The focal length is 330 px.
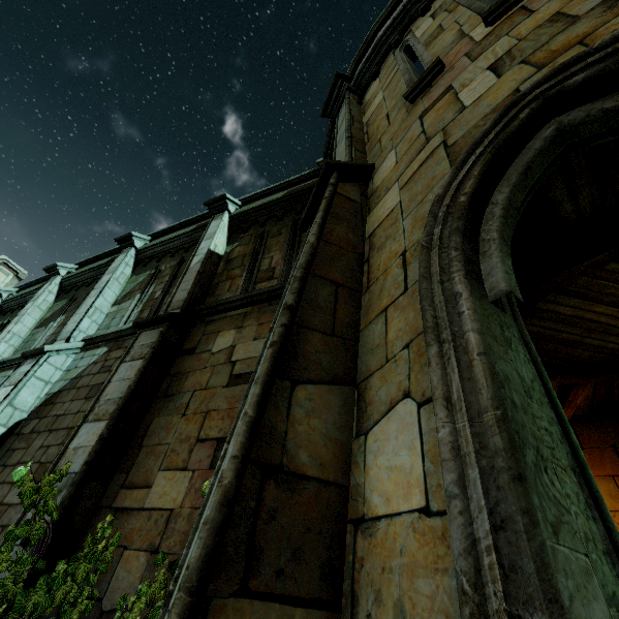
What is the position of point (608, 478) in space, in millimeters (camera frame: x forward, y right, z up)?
(7589, 6798, -3851)

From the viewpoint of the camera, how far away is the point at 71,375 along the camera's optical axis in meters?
7.37

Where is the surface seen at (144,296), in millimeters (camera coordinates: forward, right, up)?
(8826, -4437, 367)

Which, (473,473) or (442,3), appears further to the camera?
(442,3)

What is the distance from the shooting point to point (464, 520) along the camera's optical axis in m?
1.09

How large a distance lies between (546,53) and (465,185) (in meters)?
1.31

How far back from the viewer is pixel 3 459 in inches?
238

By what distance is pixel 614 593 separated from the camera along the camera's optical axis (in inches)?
42.7

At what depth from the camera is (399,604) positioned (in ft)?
4.12

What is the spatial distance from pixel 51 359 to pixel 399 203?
8.34m

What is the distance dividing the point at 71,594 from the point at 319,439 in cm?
334

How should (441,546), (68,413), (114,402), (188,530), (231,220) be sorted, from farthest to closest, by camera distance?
(231,220) → (68,413) → (114,402) → (188,530) → (441,546)

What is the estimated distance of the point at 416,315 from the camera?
202cm

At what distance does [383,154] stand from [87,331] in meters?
8.27

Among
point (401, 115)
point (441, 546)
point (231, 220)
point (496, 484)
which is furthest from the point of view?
point (231, 220)

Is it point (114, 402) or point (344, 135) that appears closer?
point (114, 402)

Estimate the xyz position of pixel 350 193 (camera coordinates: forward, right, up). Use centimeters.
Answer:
(404, 50, 141)

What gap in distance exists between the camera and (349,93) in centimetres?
692

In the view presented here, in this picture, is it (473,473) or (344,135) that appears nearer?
(473,473)

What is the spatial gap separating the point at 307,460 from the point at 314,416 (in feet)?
0.86

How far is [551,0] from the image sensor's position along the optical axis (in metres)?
3.02

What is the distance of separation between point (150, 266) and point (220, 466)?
9.05m

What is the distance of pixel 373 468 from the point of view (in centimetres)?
174
